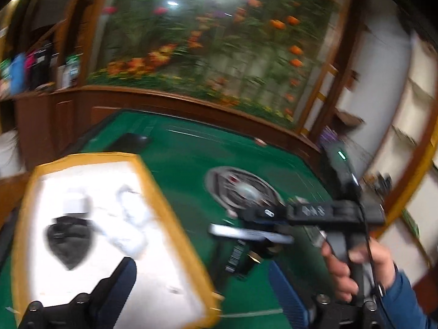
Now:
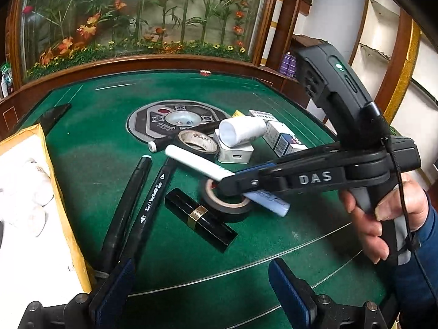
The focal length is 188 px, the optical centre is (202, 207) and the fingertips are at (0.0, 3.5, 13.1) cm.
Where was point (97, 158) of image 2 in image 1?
[186, 209]
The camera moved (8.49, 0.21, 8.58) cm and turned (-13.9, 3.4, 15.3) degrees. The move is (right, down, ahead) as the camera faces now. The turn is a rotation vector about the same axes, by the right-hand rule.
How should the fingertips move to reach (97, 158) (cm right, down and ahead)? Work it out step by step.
Same point in image 1: (186, 209)
Lens distortion: too large to triangulate
Depth: about 21.4 cm
Right of the camera: about -13.7 cm
Down from the camera: about -6.4 cm
From the fingertips = (right, down, depth) - fingertips = (-13.7, -6.4, 21.4) - (0.0, 3.5, 13.1) = (-13.7, -9.9, 8.3) cm
Is that point where the fingertips would close? no
